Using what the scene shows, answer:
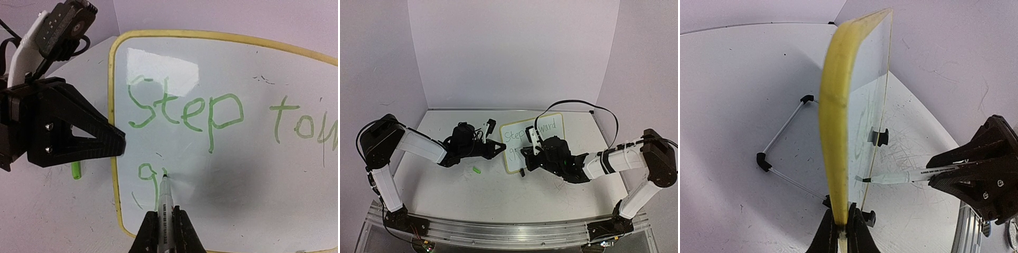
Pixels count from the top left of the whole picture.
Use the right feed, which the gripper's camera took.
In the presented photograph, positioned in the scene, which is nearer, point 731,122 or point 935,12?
point 731,122

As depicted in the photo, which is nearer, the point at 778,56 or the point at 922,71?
the point at 778,56

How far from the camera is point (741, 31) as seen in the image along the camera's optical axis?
34.5 cm

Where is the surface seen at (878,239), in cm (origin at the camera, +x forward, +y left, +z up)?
(21.3, -4.7, -16.3)

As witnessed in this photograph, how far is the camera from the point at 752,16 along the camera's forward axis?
40.5 centimetres

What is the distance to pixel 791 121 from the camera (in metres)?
0.271

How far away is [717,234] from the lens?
12.7 centimetres

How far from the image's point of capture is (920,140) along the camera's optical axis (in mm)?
432

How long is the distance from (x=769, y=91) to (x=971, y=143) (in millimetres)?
291

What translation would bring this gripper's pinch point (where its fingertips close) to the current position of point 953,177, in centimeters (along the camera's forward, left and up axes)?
(1.9, -8.1, 1.1)

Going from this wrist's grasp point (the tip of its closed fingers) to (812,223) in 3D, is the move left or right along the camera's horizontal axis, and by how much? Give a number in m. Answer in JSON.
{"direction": "left", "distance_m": 0.039}

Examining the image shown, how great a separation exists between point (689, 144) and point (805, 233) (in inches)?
6.98

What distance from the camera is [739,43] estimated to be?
1.035 ft

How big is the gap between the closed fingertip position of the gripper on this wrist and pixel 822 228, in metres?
0.025

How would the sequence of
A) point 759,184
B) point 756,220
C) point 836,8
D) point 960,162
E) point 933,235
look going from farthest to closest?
point 836,8
point 933,235
point 759,184
point 756,220
point 960,162

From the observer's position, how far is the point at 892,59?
0.625 m

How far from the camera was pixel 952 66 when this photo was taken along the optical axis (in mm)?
508

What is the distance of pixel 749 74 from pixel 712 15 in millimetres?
237

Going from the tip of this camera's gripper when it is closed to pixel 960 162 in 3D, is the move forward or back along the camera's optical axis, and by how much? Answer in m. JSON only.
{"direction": "forward", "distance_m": 0.031}

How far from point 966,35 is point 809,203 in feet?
2.065

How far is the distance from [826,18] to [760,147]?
0.638 metres

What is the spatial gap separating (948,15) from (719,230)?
738 mm

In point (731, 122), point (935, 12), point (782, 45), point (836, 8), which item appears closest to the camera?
point (731, 122)

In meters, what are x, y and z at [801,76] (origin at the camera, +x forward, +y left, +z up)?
(0.348, 0.086, 0.093)

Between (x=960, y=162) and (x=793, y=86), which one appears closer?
(x=960, y=162)

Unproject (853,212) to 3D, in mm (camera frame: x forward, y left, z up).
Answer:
(83, -5, -45)

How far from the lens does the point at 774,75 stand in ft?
1.030
